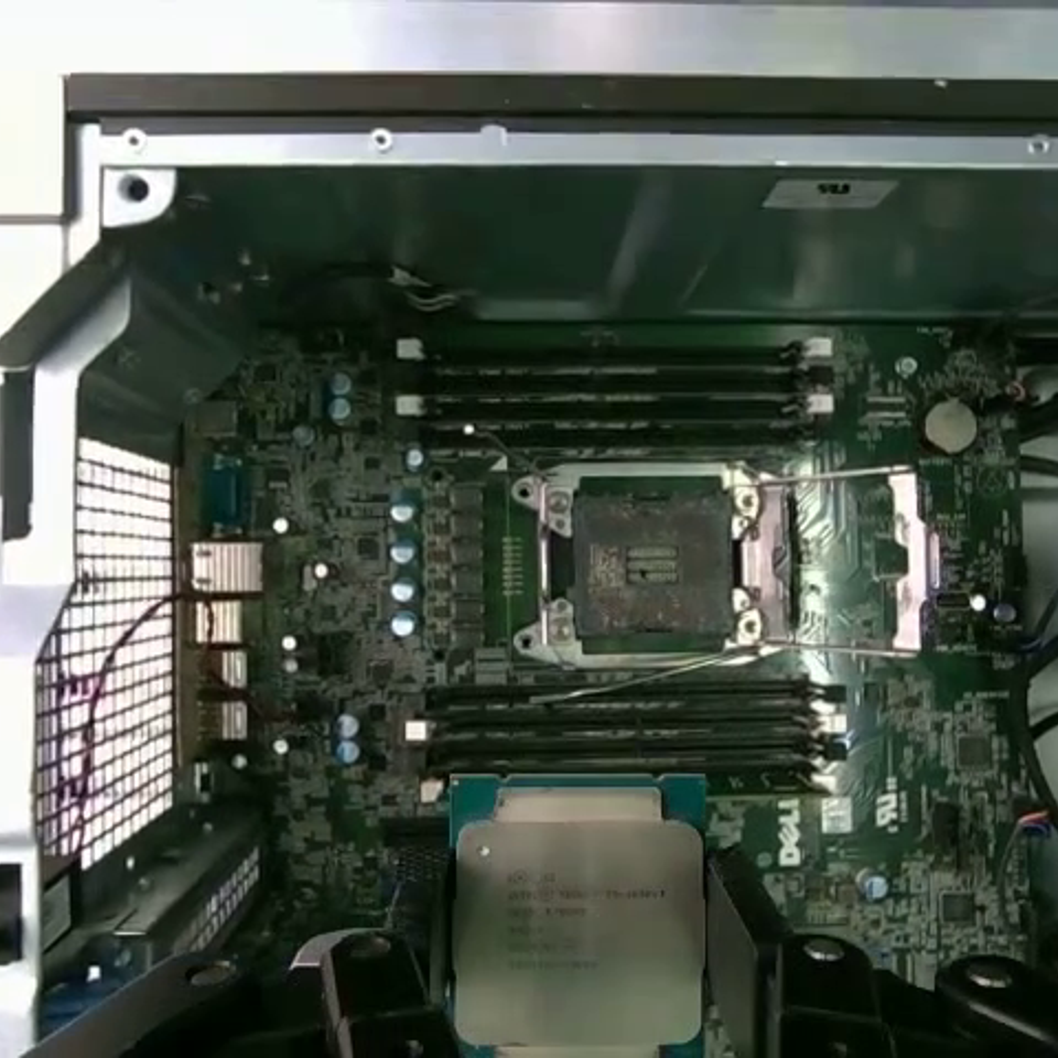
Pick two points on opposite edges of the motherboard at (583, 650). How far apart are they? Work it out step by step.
Physical size ≈ 29.7 cm
Edge pixels: (190, 645), (1005, 656)
Apparent size = √((1005 - 190)² + (656 - 645)²) = 815 px
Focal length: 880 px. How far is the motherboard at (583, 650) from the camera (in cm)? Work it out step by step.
Distance from the camera = focal length · physical size / apparent size = 880 · 29.7 / 815 = 32.1 cm
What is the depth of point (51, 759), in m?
0.183
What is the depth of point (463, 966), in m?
0.149
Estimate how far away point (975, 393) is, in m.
0.333
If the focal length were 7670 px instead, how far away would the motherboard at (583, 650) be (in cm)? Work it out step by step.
Distance from the camera = focal length · physical size / apparent size = 7670 · 29.7 / 815 = 279.5 cm
